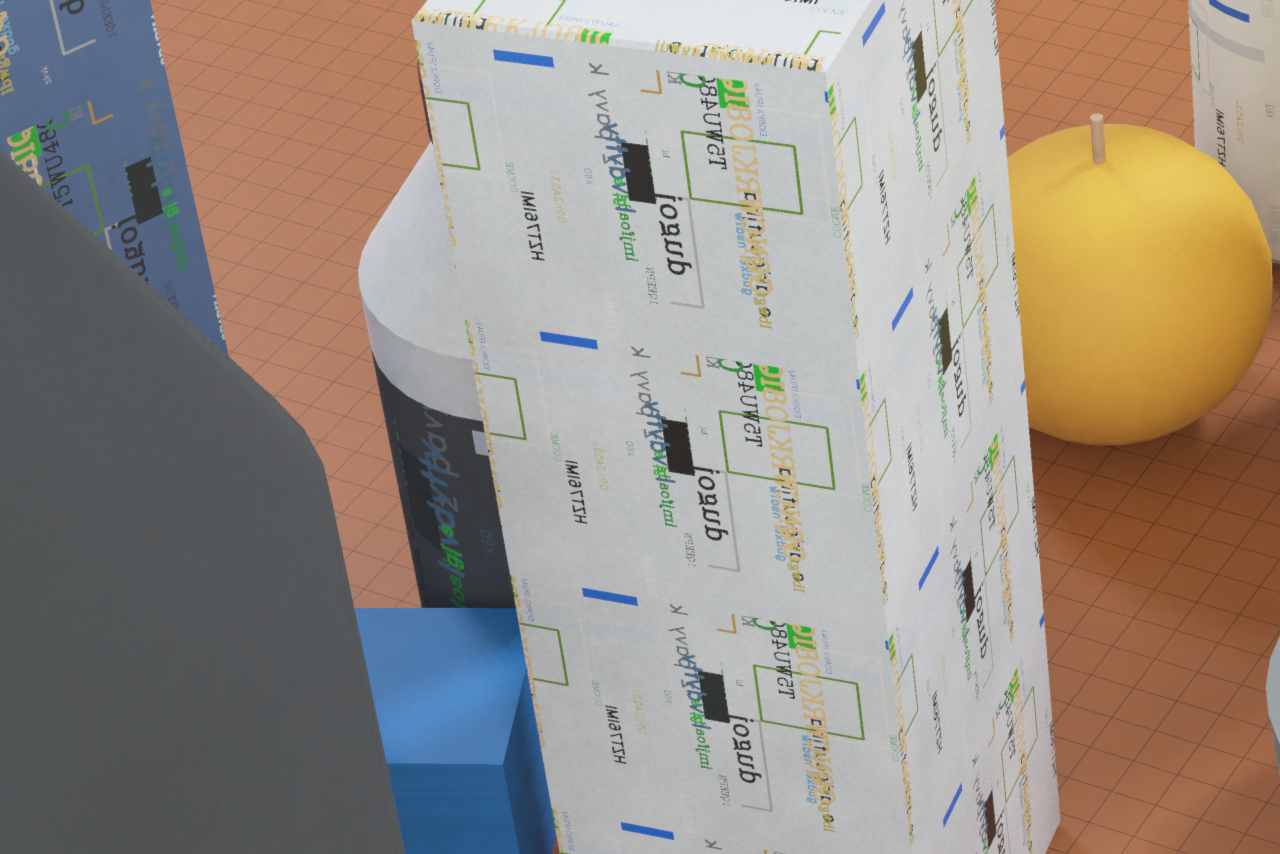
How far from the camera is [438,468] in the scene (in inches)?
30.51

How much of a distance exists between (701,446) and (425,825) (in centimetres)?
12.9

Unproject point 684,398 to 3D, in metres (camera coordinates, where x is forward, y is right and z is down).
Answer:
(0.658, 0.007, -0.004)

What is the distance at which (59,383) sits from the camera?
0.468 metres

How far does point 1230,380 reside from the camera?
0.844 metres

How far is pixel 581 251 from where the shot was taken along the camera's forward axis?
64.7cm

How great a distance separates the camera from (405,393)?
770 millimetres

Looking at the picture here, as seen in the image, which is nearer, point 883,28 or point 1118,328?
point 883,28

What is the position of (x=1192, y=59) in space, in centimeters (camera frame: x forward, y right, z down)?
(89.3, 11.3, -7.5)

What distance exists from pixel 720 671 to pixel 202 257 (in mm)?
124

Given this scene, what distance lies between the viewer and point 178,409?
48.1cm

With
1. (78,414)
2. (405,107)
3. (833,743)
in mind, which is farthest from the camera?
(405,107)

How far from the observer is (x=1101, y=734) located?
79.9 centimetres

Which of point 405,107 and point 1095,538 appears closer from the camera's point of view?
point 1095,538

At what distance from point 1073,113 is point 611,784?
0.288m

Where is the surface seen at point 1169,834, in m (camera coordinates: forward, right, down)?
(0.777, 0.094, 0.072)

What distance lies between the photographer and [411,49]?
39.72 inches

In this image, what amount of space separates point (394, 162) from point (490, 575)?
20.9cm

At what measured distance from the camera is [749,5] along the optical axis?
0.623 m

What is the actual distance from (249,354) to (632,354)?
0.279m

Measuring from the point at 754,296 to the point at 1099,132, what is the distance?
0.688ft

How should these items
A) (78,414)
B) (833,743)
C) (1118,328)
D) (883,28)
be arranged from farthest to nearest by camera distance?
(1118,328) → (833,743) → (883,28) → (78,414)
